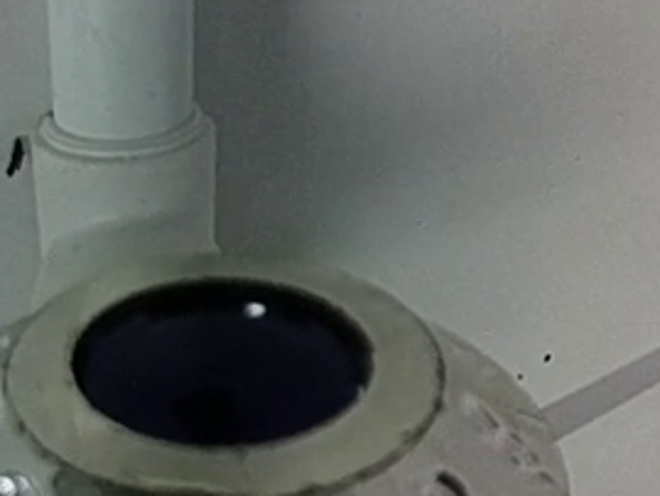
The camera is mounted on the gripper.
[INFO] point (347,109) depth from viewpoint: 202 mm
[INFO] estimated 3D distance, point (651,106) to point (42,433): 263 mm
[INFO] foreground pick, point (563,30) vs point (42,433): Point (42,433)
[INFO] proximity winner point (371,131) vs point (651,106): Point (371,131)
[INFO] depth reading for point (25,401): 87 mm
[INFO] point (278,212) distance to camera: 203 mm
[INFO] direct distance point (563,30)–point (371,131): 75 mm
